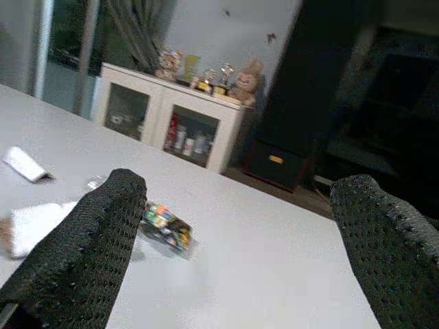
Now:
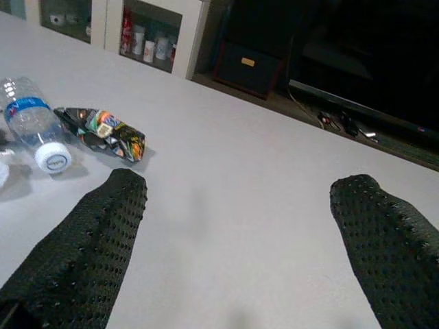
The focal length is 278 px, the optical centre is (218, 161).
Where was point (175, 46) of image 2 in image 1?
[211, 143]
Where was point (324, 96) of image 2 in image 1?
hidden
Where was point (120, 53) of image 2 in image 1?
[163, 148]
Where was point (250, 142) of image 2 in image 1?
[278, 236]
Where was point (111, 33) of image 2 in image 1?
[159, 132]
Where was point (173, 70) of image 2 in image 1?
[208, 163]
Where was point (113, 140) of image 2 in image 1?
[167, 230]
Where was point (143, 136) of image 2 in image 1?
[190, 228]
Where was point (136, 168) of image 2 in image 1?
[182, 255]
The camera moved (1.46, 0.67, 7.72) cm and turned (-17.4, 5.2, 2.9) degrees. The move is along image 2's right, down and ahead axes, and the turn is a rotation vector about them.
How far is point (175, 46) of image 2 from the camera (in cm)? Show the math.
Same point in image 1: (211, 143)
Lens distortion: small
With the camera's turn undone = (211, 143) rotated by (17.4, -5.2, -2.9) degrees = (181, 54)
Shift in y = 54 − 46 = 8 px, too small to triangulate
Depth ≈ 113.8 cm
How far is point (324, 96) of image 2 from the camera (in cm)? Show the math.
Same point in image 1: hidden, so can't triangulate
Depth ≈ 114.4 cm
